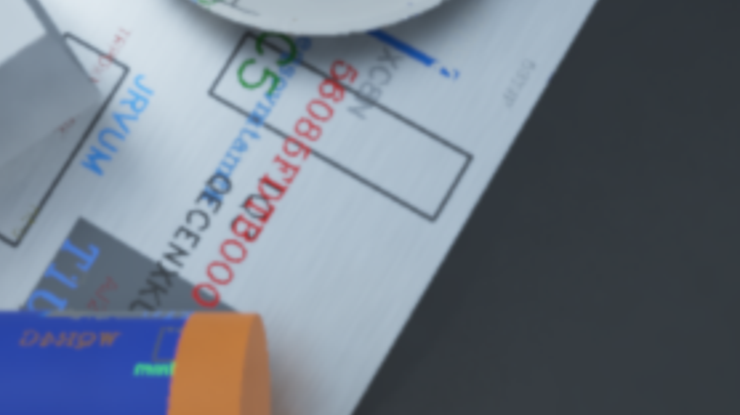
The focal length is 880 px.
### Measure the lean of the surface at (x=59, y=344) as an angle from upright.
47°

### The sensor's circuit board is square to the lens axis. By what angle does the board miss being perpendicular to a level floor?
77°

